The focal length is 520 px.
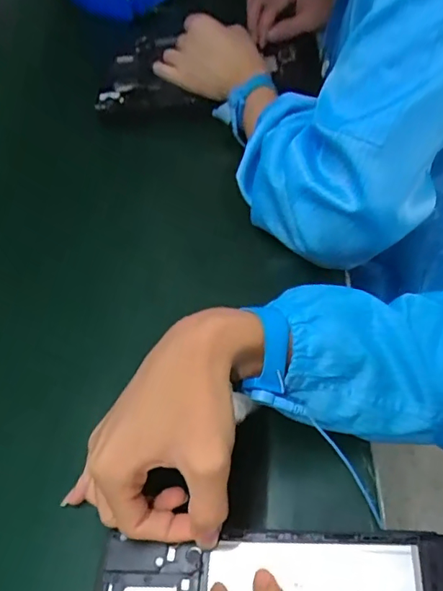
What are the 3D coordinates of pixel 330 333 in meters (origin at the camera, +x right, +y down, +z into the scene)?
(0.071, 0.025, 0.327)

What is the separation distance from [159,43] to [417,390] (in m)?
0.582

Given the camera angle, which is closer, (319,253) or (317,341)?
(317,341)

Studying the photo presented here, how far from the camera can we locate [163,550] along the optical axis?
1.023 ft

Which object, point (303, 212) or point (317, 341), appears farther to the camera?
point (303, 212)

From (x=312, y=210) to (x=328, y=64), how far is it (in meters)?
0.309

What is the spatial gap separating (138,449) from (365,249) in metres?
0.271

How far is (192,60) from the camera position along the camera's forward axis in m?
0.611

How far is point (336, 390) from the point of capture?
1.102 feet

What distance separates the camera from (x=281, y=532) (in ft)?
1.024

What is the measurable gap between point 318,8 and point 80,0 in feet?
1.225

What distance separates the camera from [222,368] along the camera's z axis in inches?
11.79

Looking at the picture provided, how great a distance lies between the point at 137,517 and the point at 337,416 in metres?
0.144

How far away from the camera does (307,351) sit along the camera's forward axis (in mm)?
321

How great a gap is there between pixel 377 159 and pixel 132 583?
0.338m

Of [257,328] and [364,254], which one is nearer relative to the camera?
[257,328]

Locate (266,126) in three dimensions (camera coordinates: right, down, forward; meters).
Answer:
(0.042, -0.145, 0.479)

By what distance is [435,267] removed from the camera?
2.045 feet

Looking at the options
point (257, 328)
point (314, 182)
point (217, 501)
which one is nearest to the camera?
point (217, 501)

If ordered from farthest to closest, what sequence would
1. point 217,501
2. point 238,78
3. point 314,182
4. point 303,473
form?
1. point 238,78
2. point 314,182
3. point 303,473
4. point 217,501

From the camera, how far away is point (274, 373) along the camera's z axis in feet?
1.058

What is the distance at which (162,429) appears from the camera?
0.286m

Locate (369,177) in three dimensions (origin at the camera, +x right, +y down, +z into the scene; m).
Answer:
(0.114, -0.087, 0.398)
